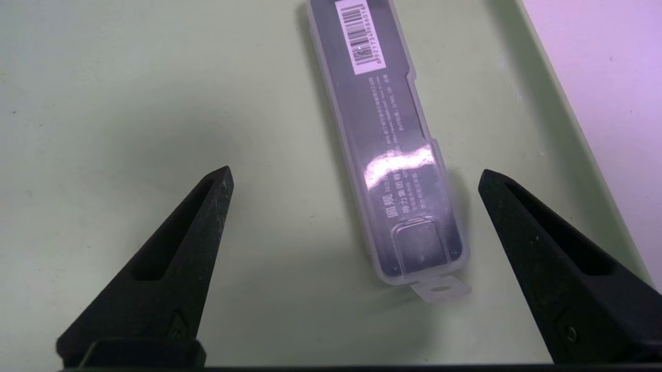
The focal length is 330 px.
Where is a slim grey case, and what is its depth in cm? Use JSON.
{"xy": [391, 153], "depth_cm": 12.8}
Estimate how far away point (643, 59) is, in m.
0.154
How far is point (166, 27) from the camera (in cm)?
15.4
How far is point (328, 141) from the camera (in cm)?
14.5
